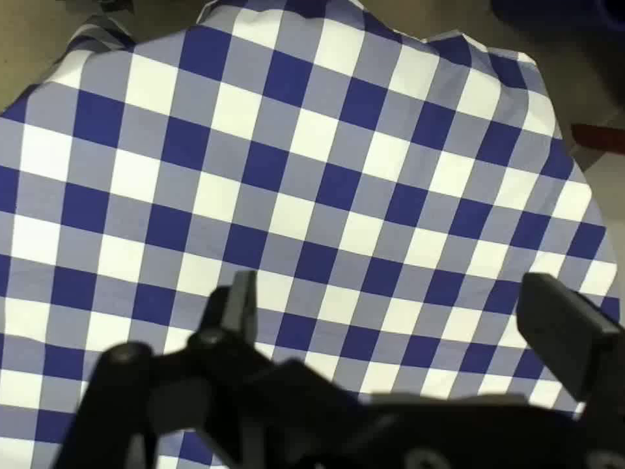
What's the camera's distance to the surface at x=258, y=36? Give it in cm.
43.1
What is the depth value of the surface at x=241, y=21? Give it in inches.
16.6
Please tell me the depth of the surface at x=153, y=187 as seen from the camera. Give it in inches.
17.9
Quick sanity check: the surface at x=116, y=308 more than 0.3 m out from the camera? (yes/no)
yes
